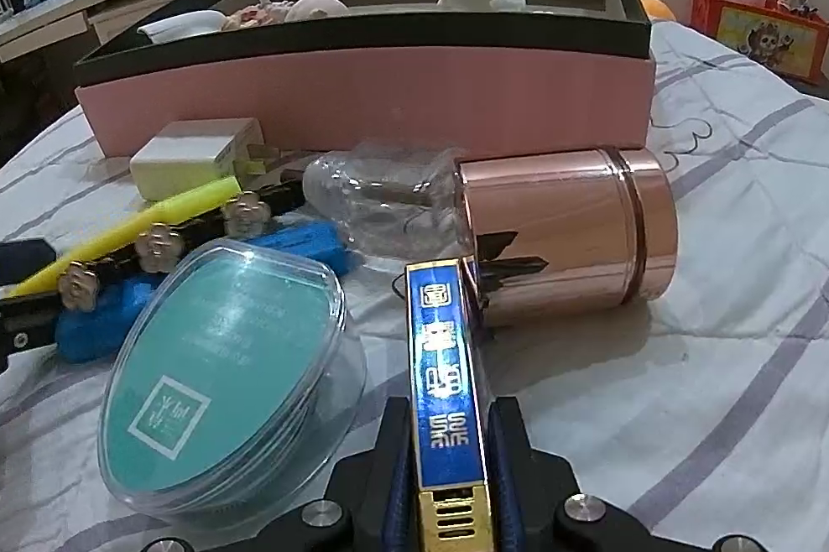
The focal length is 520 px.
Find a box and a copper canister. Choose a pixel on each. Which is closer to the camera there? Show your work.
Box: at (774, 38), depth ~ 90.2 cm
Copper canister: at (577, 231), depth ~ 11.7 cm
Depths: 11.7 < 90.2
Closer to the camera: copper canister
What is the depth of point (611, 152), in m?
0.127
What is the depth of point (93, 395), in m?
0.128
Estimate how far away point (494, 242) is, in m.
0.115
